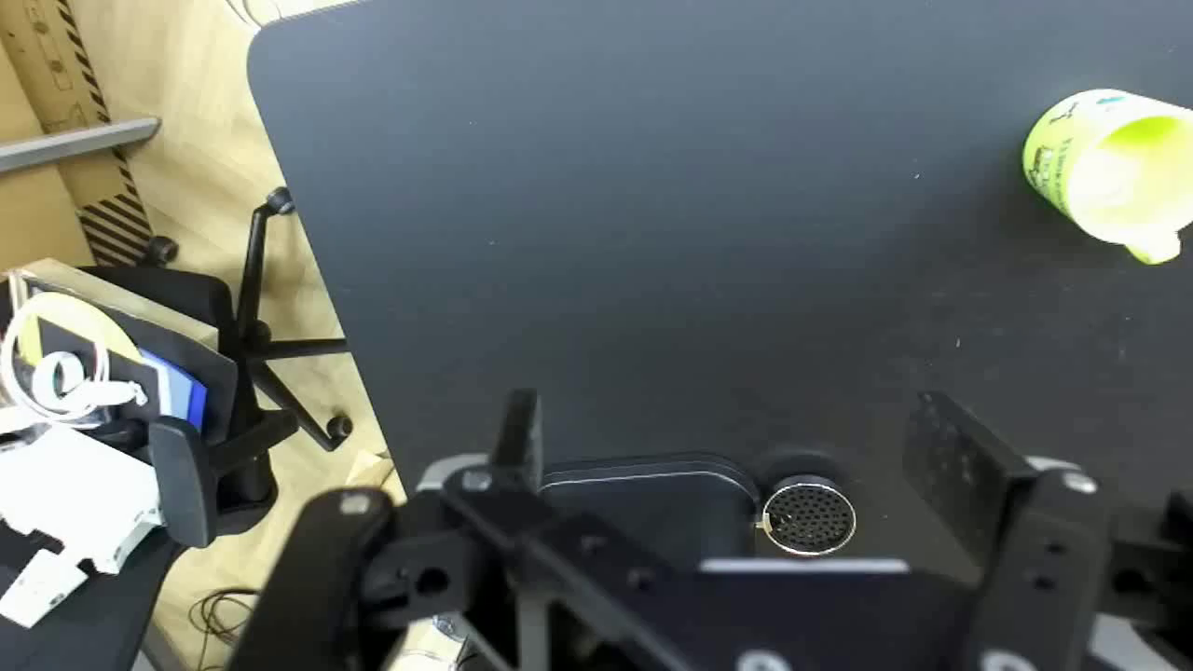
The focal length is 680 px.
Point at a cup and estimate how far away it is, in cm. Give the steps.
Location: (1062, 158)
Endpoints: (1092, 236), (1134, 94)
Apparent size = √((1134 − 1092)² + (236 − 94)²) = 148 px
Real size ≈ 9.5 cm
Distance = focal length × real size / apparent size = 680 × 9.5 / 148 = 43.6 cm
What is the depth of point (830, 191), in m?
0.573
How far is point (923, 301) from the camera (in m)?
0.599
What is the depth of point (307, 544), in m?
0.097
